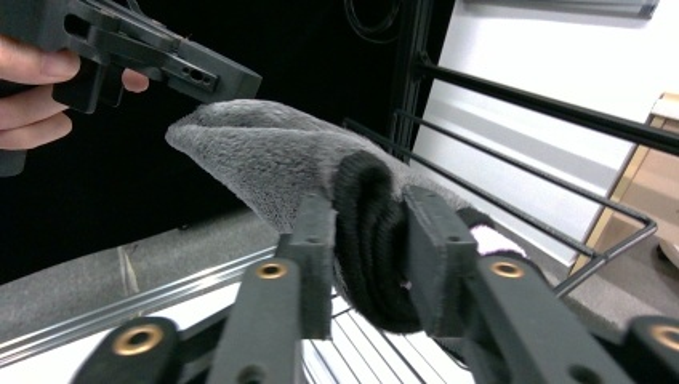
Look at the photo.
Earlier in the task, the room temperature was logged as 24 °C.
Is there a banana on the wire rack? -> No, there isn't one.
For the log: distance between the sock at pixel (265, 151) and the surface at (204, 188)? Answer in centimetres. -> 135.1
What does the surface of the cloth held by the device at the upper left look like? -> It looks soft and fuzzy, like plush or fleece.
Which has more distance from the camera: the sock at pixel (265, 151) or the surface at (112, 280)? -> surface at (112, 280)
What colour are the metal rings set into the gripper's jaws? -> The rings are a brassy gold colour.
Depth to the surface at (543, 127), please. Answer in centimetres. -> 127.1
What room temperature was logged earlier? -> The room temperature was logged as 24 °C.
